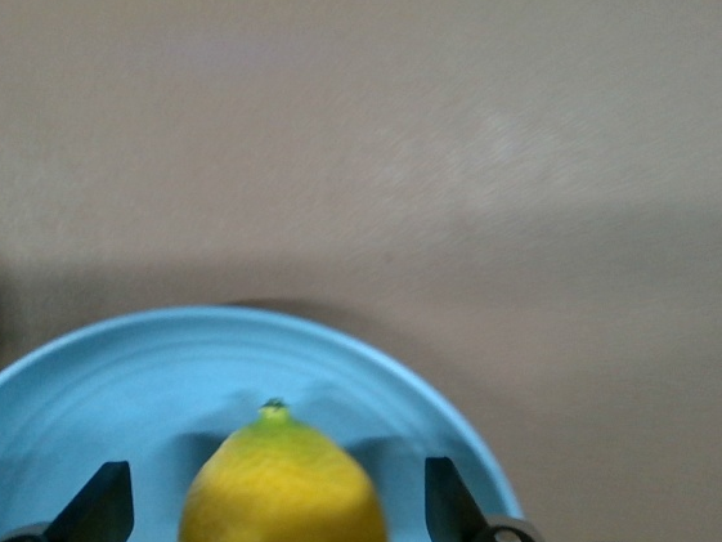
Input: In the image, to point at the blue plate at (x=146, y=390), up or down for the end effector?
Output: up
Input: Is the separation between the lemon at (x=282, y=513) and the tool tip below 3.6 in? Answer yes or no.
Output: yes
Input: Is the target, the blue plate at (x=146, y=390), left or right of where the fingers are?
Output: left
